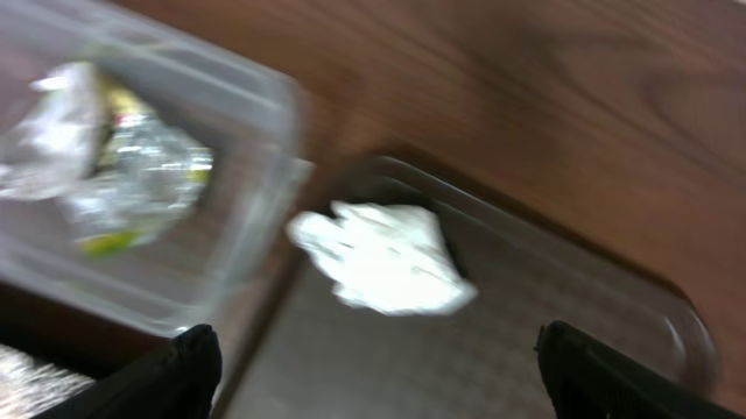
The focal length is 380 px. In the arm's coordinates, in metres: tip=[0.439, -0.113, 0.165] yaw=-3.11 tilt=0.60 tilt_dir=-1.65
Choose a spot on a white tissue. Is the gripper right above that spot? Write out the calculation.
White tissue: at (377, 248)
Where the gripper would land: (356, 293)
Gap right in the image: about 0.012 m
Gap up in the image: about 0.030 m
Image right, in the arm's axes = (cos(yaw), sin(yaw)) = (cos(-3.11), sin(-3.11)) = (-1.000, -0.032)
Image up, in the arm's axes = (-sin(yaw), cos(yaw)) = (0.032, -1.000)
Move = gap right * image right + gap up * image up = 0.012 * (-1.000, -0.032) + 0.030 * (0.032, -1.000) = (-0.011, -0.030) m
Goal = tip + move = (0.439, -0.113) + (-0.011, -0.030) = (0.428, -0.143) m
Length of the move = sqrt((-0.011)^2 + (-0.030)^2) = 0.032 m
Lined up (within 0.02 m)? 0.032 >= 0.02, so no
